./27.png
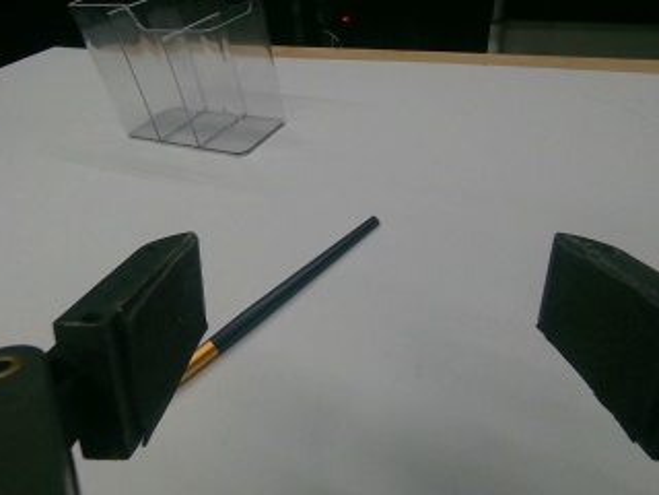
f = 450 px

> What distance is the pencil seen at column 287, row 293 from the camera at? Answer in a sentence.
It's roughly 210 mm from the lens.
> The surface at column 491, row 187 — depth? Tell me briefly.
About 260 mm.
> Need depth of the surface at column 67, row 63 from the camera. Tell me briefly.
Roughly 574 mm from the viewpoint.
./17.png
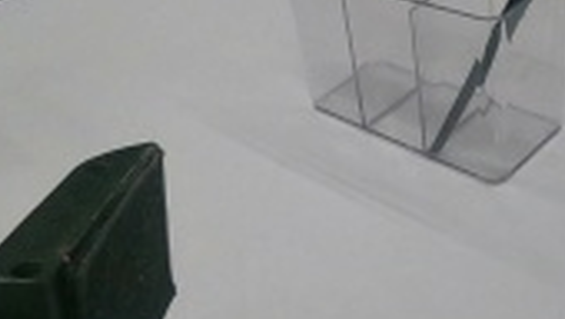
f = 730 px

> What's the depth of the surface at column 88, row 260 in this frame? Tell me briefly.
Depth: 75 mm.
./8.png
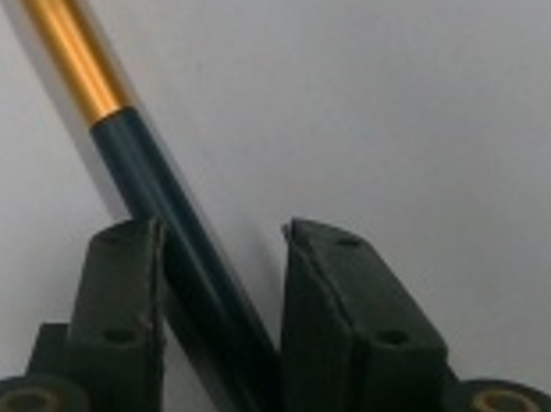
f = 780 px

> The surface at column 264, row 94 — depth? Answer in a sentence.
I'd say 119 mm.
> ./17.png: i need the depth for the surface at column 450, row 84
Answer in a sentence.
The depth is 313 mm.
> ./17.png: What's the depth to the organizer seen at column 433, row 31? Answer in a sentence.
I'd estimate 304 mm.
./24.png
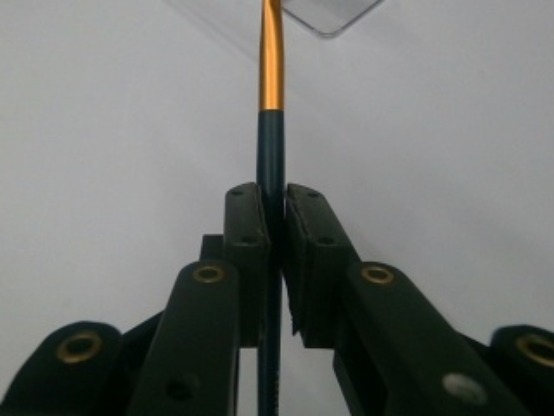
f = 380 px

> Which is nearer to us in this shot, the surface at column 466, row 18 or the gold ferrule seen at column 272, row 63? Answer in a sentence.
The gold ferrule seen at column 272, row 63 is nearer.
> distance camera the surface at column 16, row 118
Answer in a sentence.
It's about 210 mm away.
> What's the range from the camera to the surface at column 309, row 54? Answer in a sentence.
It's roughly 216 mm from the lens.
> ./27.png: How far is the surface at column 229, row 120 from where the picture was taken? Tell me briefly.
Maybe 304 mm.
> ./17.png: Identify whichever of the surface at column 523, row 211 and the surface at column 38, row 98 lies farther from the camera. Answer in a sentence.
The surface at column 38, row 98 is further.
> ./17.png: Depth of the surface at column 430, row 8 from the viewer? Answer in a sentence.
Its depth is about 297 mm.
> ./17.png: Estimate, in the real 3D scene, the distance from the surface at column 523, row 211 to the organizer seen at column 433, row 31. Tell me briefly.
89 mm
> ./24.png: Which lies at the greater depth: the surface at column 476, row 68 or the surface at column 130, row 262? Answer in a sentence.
The more distant is the surface at column 476, row 68.
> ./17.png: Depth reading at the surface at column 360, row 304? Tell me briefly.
Roughly 294 mm from the viewpoint.
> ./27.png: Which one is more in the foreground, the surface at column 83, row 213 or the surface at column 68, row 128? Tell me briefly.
The surface at column 83, row 213.
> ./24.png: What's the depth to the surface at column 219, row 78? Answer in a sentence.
Its depth is about 213 mm.
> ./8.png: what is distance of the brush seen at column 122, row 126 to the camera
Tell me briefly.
112 mm from the camera.
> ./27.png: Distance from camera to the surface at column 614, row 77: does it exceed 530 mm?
no
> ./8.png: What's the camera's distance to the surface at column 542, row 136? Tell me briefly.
Somewhere near 125 mm.
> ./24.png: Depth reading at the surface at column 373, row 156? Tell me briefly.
Depth: 188 mm.
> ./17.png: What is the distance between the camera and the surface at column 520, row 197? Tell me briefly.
Roughly 322 mm.
